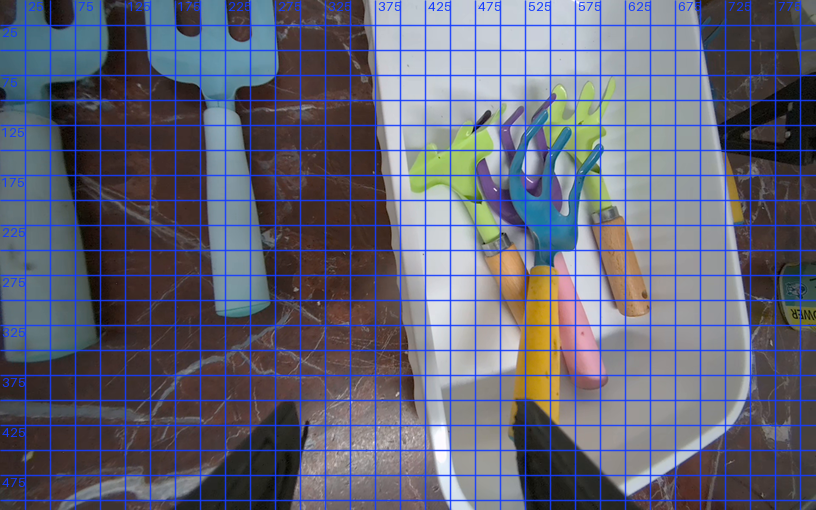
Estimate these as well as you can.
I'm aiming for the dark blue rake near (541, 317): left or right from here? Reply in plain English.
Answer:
Right.
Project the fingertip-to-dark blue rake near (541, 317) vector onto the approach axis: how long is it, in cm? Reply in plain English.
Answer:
Roughly 8.0 centimetres.
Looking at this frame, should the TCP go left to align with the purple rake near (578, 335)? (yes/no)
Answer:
no
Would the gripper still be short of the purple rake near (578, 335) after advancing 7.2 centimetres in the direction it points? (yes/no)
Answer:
yes
